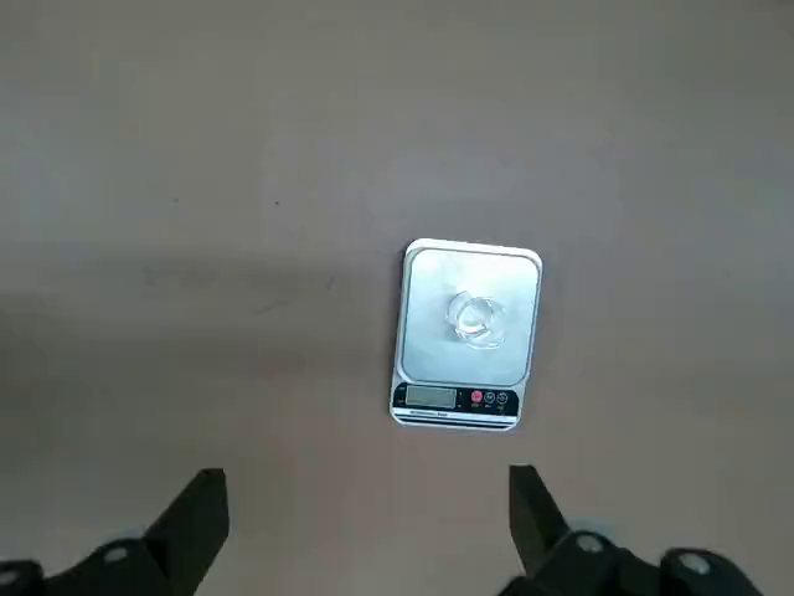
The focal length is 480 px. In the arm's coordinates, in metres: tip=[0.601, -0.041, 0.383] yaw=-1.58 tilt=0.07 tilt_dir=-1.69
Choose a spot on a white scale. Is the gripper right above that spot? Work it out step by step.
White scale: pixel (469, 294)
Going straight down, the gripper lands at: (368, 308)
Offset right in the picture ≈ 0.105 m
Offset up in the picture ≈ 0.017 m
Picture right, in the arm's axes = (cos(yaw), sin(yaw)) = (cos(-1.58), sin(-1.58)) = (-0.009, -1.000)
Picture up, in the arm's axes = (-sin(yaw), cos(yaw)) = (1.000, -0.009)
Move = offset right · picture right + offset up · picture up = 0.105 · (-0.009, -1.000) + 0.017 · (1.000, -0.009) = (0.016, -0.105) m
New position = tip + move = (0.601, -0.041) + (0.016, -0.105) = (0.617, -0.146) m
Distance to move = √(0.016² + (-0.105)²) = 0.106 m
Lined up (within 0.02 m)? 0.106 ≥ 0.02, so no
